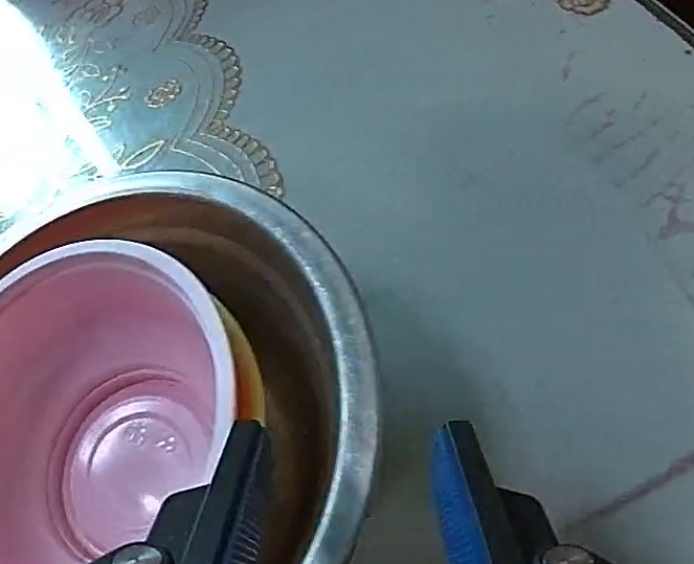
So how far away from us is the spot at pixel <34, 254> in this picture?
20.7 cm.
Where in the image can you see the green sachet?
I don't see the green sachet anywhere in the frame.
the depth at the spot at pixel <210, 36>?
33.7 cm.
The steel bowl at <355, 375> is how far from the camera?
14.6 cm.
